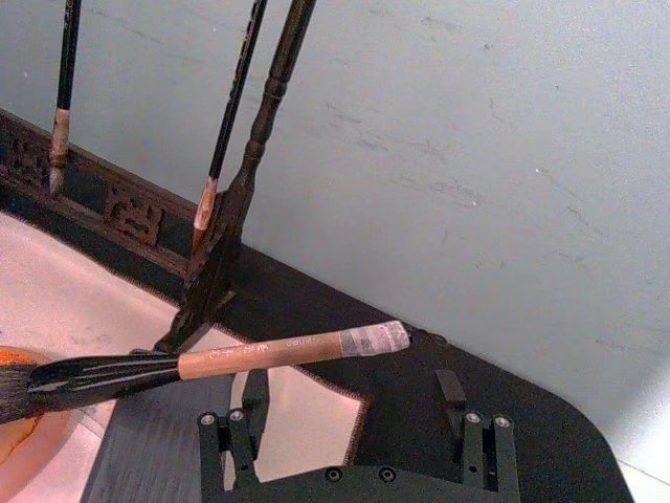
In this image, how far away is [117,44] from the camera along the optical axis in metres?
0.455

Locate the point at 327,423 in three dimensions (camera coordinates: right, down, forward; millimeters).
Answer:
(-4, 127, 303)

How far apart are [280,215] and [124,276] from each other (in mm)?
179

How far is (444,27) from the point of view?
1.197ft

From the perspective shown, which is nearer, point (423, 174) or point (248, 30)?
point (248, 30)

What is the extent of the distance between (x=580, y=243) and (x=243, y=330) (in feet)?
1.085

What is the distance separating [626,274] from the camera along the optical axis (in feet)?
1.304

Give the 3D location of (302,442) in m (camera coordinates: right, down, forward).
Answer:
(-0.021, 0.132, 0.283)

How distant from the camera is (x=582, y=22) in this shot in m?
0.338

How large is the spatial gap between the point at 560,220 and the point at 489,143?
0.103m

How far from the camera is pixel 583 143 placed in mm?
368

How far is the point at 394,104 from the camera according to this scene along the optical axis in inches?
15.73

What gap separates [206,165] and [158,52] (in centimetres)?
12.8

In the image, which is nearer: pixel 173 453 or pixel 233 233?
pixel 173 453

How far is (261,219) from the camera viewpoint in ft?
1.578

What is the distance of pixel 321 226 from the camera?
0.464 meters

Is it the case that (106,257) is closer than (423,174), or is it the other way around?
(106,257)

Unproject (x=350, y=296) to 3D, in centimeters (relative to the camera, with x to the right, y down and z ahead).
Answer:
(2.0, 5.1, 47.4)

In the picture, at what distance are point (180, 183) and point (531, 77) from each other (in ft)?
1.274

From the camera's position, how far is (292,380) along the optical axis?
0.326 m

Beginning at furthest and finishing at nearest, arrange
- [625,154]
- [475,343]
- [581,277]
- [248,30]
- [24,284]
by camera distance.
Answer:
[475,343], [581,277], [625,154], [24,284], [248,30]

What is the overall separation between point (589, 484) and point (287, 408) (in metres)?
0.272

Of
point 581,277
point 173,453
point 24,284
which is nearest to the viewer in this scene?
point 173,453
